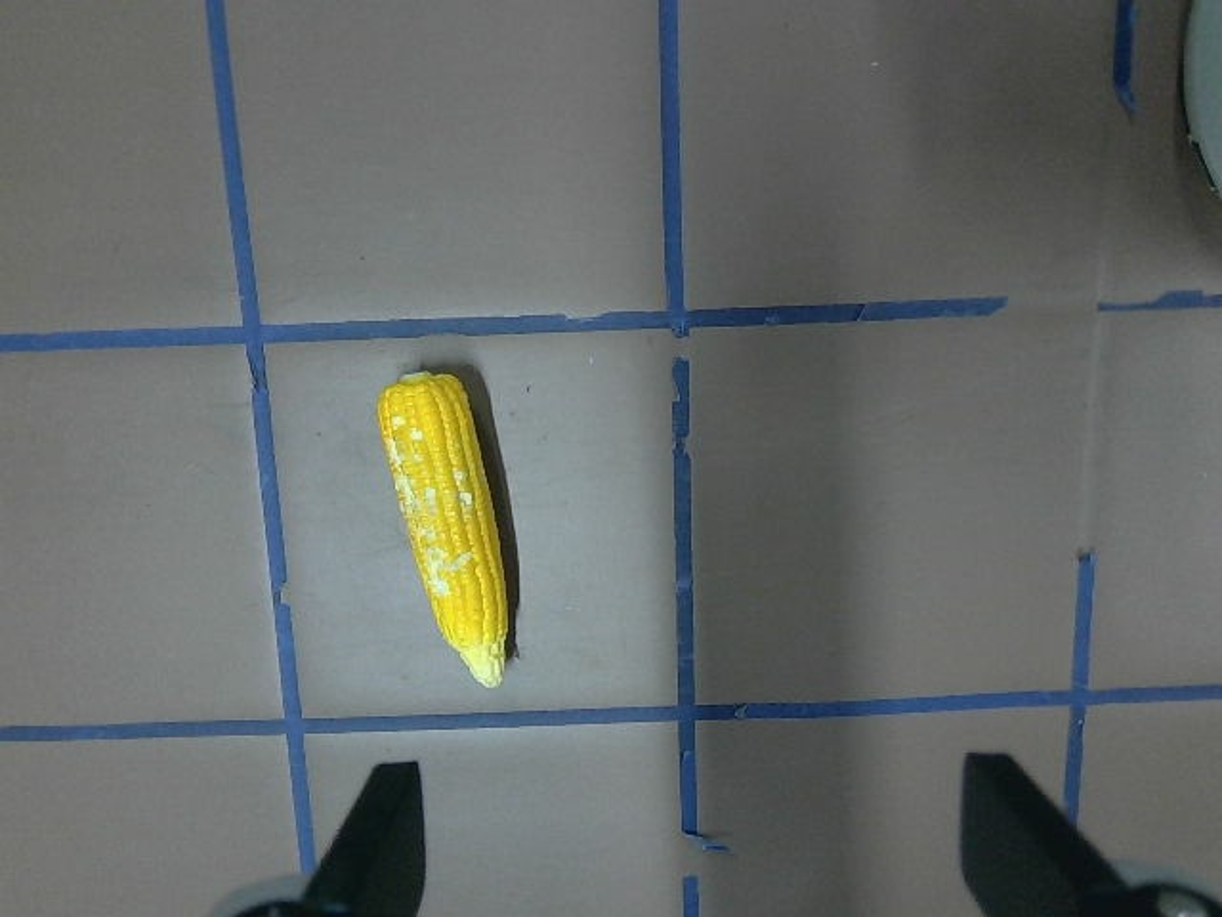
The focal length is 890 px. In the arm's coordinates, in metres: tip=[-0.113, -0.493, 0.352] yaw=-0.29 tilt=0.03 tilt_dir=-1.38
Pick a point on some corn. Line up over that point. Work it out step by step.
Corn: pixel (426, 421)
Spot straight below the gripper: (634, 477)
Offset right in the image ≈ -0.109 m
Offset up in the image ≈ 0.039 m
Image right, in the arm's axes = (cos(yaw), sin(yaw)) = (cos(-0.29), sin(-0.29)) = (0.958, -0.286)
Image up, in the arm's axes = (-sin(yaw), cos(yaw)) = (0.286, 0.958)
Move = offset right × image right + offset up × image up = -0.109 × (0.958, -0.286) + 0.039 × (0.286, 0.958) = (-0.093, 0.069) m
Goal = tip + move = (-0.113, -0.493) + (-0.093, 0.069) = (-0.206, -0.424) m
Distance to move = √((-0.093)² + 0.069²) = 0.116 m
Lined up before the move (within 0.02 m)? 0.116 ≥ 0.02, so no
